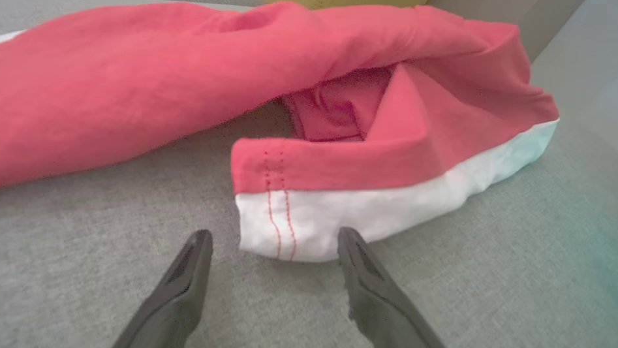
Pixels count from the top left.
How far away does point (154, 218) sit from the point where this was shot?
Looks like 0.11 metres.
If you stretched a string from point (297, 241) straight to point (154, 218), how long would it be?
Best guess: 0.05 metres.
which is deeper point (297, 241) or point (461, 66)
That would be point (461, 66).
